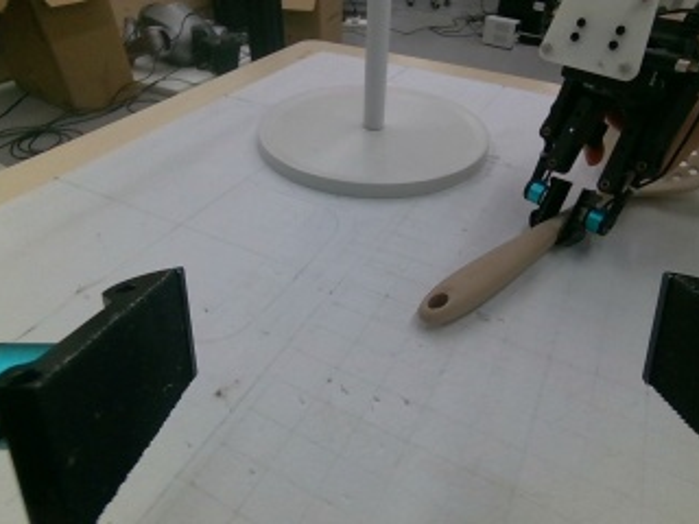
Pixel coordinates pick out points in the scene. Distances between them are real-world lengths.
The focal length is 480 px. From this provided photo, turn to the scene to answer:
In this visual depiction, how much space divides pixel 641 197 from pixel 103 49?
90.40 inches

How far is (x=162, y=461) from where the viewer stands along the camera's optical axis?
0.201 m

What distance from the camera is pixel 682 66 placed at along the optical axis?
24.1 centimetres

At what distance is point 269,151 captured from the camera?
39.1cm

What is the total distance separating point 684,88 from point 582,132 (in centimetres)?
5.8

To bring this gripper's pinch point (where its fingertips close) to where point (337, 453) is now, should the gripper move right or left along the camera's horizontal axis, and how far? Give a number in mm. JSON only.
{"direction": "left", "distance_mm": 20}

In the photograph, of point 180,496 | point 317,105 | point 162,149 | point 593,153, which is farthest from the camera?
point 317,105

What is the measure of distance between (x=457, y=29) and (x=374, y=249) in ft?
11.392

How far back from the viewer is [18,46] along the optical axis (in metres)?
2.090

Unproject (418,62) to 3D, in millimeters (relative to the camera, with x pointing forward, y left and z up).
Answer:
(623, -92, 265)

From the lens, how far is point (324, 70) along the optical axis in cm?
58.9

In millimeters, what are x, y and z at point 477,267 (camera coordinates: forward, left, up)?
(269, -73, -3)

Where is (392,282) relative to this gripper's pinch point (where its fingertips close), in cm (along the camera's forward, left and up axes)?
(17.5, -1.1, -0.5)

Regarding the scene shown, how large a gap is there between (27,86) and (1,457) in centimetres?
260.7

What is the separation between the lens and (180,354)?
0.087 metres

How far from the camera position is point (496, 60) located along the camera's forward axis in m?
2.791

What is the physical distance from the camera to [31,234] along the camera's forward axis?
12.69 inches

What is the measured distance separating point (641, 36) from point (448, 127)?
21.7 centimetres

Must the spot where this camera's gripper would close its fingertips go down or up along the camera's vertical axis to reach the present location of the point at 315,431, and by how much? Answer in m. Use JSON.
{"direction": "down", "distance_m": 0.068}

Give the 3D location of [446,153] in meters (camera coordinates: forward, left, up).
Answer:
(0.394, -0.082, 0.091)

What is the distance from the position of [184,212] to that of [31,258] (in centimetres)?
9.6

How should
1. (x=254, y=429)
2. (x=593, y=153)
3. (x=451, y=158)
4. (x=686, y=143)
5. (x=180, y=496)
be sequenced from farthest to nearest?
(x=451, y=158), (x=593, y=153), (x=686, y=143), (x=254, y=429), (x=180, y=496)

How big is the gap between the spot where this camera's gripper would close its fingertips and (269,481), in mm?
125

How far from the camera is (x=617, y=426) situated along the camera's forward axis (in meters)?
0.213

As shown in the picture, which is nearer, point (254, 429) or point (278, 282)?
point (254, 429)

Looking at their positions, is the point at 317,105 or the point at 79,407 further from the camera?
the point at 317,105

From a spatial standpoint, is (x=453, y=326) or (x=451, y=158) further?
(x=451, y=158)
